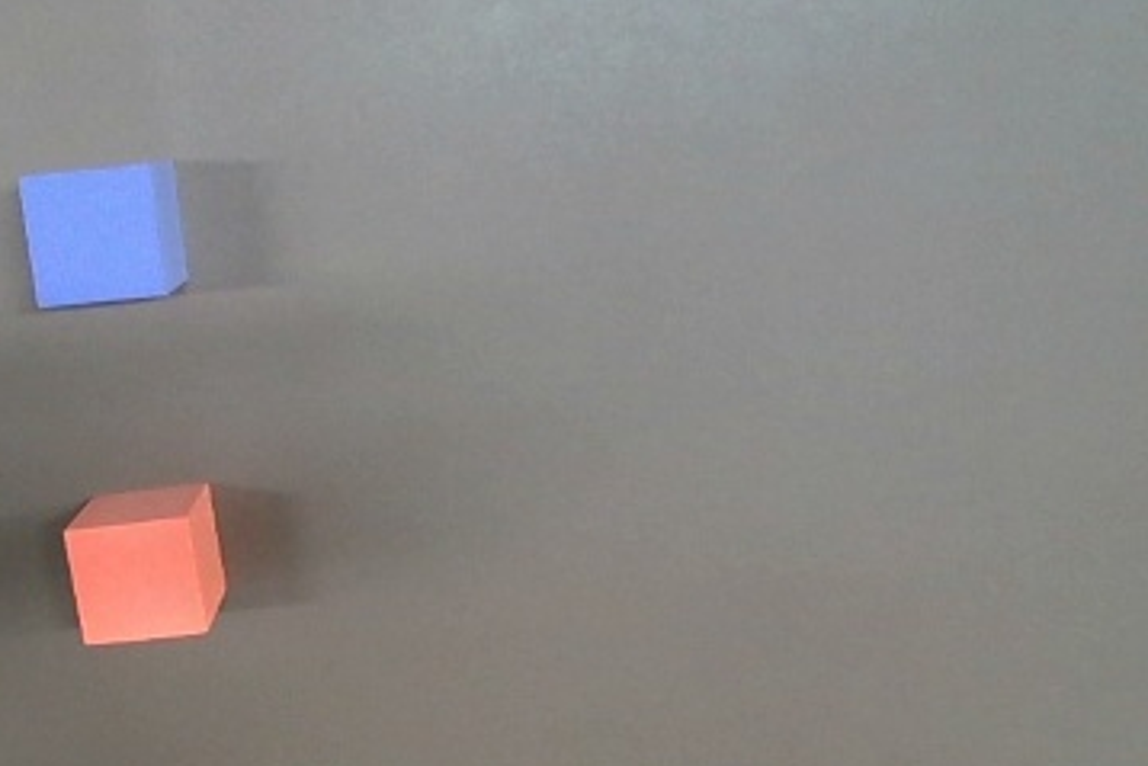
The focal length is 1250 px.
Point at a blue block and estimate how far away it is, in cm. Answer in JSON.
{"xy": [101, 225], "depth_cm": 55.4}
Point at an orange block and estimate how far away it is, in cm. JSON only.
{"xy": [142, 546], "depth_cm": 59.2}
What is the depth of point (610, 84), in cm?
59.3
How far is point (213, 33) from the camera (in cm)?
59.3
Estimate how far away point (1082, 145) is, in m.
0.593
